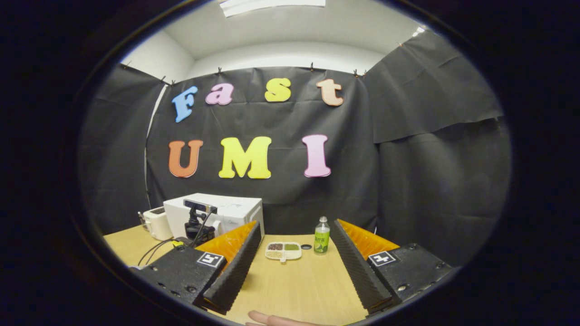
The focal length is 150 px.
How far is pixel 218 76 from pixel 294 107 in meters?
0.782

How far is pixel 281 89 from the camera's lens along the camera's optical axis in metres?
0.945

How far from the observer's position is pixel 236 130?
93.1cm

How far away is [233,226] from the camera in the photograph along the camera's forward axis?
441 millimetres

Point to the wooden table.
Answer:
(298, 285)

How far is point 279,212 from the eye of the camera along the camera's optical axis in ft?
2.827

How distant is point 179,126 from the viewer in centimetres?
82.2

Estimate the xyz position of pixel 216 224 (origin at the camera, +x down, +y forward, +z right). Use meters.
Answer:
(0.236, 0.425, -0.265)

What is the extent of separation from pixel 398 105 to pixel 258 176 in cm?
103.1

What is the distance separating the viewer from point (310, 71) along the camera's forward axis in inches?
37.73

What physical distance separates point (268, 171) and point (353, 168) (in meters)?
0.545

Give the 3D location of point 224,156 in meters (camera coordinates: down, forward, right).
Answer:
(-0.069, 0.911, -0.453)

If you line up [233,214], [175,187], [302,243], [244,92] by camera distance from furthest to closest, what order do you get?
[244,92] → [175,187] → [302,243] → [233,214]

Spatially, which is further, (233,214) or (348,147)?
(348,147)

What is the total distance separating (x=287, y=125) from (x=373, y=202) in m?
0.829

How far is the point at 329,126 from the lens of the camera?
36.07 inches

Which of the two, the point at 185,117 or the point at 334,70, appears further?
the point at 334,70

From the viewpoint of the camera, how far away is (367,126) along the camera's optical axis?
2.883ft
